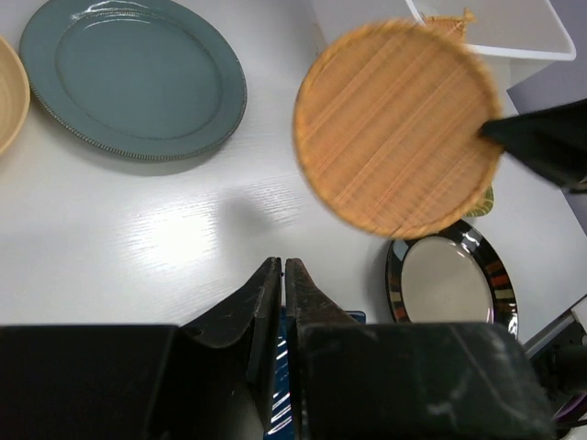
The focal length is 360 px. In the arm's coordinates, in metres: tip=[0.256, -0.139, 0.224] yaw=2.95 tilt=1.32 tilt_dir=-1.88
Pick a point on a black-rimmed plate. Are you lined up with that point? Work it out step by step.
Black-rimmed plate: at (447, 275)
Going straight down, the gripper lands at: (194, 328)
Error right in the image ≈ 0.320 m
Error up in the image ≈ 0.080 m
Image right, in the arm's axes = (cos(yaw), sin(yaw)) = (cos(2.95), sin(2.95)) = (-0.982, 0.190)
Image up, in the arm's axes = (-sin(yaw), cos(yaw)) = (-0.190, -0.982)
Move = error right × image right + error up × image up = 0.320 × (-0.982, 0.190) + 0.080 × (-0.190, -0.982) = (-0.329, -0.018) m
Target = tip + move = (0.256, -0.139) + (-0.329, -0.018) = (-0.073, -0.157) m
Length of the move = √((-0.329)² + (-0.018)²) = 0.329 m
Lined up (within 0.02 m)? 0.329 ≥ 0.02, so no
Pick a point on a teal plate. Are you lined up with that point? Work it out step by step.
Teal plate: at (139, 77)
Going straight down, the gripper lands at: (194, 328)
Error right in the image ≈ -0.087 m
Error up in the image ≈ 0.252 m
Image right, in the arm's axes = (cos(yaw), sin(yaw)) = (cos(2.95), sin(2.95)) = (-0.982, 0.190)
Image up, in the arm's axes = (-sin(yaw), cos(yaw)) = (-0.190, -0.982)
Move = error right × image right + error up × image up = -0.087 × (-0.982, 0.190) + 0.252 × (-0.190, -0.982) = (0.038, -0.264) m
Target = tip + move = (0.256, -0.139) + (0.038, -0.264) = (0.294, -0.403) m
Length of the move = √(0.038² + (-0.264)²) = 0.267 m
Lined up (within 0.02 m)? 0.267 ≥ 0.02, so no
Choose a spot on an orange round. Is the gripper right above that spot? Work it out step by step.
Orange round: at (394, 104)
Going straight down, the gripper lands at: (194, 328)
Error right in the image ≈ 0.115 m
Error up in the image ≈ 0.160 m
Image right, in the arm's axes = (cos(yaw), sin(yaw)) = (cos(2.95), sin(2.95)) = (-0.982, 0.190)
Image up, in the arm's axes = (-sin(yaw), cos(yaw)) = (-0.190, -0.982)
Move = error right × image right + error up × image up = 0.115 × (-0.982, 0.190) + 0.160 × (-0.190, -0.982) = (-0.143, -0.135) m
Target = tip + move = (0.256, -0.139) + (-0.143, -0.135) = (0.113, -0.274) m
Length of the move = √((-0.143)² + (-0.135)²) = 0.197 m
Lined up (within 0.02 m)? 0.197 ≥ 0.02, so no
